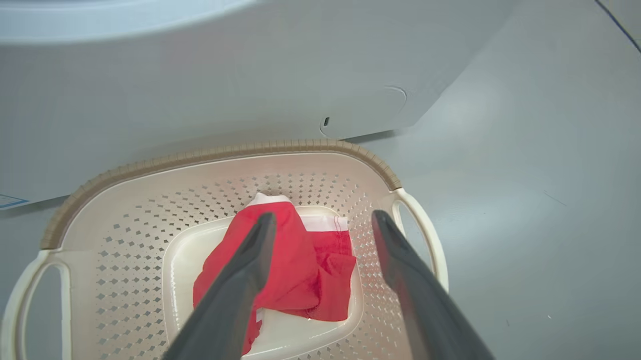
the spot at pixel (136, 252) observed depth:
0.244 m
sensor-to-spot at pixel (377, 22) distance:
0.165 m
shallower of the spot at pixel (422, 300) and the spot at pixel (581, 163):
the spot at pixel (422, 300)
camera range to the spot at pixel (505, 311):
0.330 m
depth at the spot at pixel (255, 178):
0.242 m
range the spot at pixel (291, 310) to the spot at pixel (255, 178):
0.144 m
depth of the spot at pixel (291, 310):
0.259 m
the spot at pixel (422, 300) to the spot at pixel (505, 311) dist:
0.384 m
